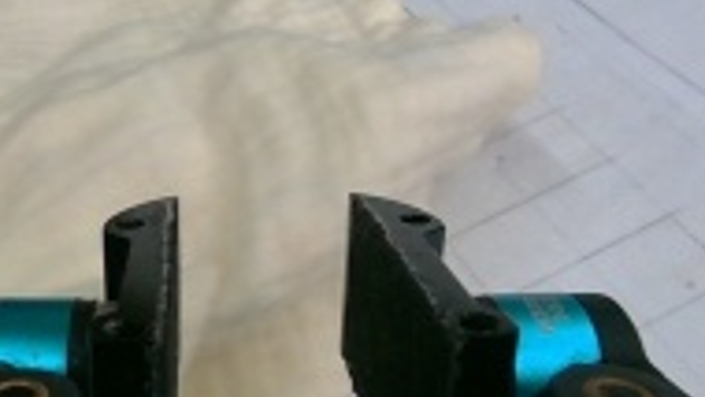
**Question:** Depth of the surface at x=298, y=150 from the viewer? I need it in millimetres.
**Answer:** Its depth is about 185 mm.

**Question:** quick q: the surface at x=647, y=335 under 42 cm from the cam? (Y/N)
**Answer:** Y

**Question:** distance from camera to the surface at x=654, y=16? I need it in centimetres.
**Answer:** That's 24.5 cm.

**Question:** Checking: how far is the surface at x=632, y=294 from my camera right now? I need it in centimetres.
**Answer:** 19.0 cm from the camera.

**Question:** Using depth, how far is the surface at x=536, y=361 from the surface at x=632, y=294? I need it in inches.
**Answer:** Best guess: 4.7 in.

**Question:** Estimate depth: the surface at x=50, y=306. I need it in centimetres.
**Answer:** Close to 7.7 cm.

